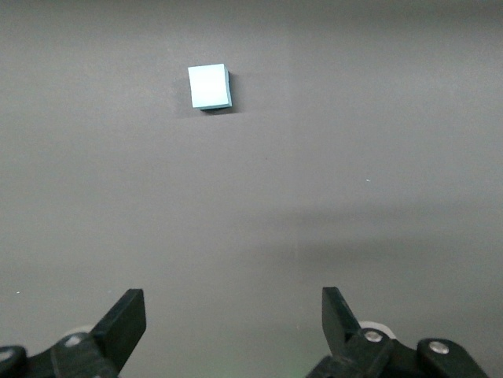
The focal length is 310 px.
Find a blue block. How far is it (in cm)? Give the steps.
Pixel: (210, 90)
Edges: (207, 66), (212, 108)
Apparent size = sqrt((212 - 207)^2 + (108 - 66)^2) = 42 px
Real size ≈ 6.7 cm
Depth = focal length * real size / apparent size = 310 * 6.7 / 42 = 49.5 cm
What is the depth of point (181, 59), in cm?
53.2
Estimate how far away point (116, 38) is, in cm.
52.5
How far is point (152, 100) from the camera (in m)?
0.544
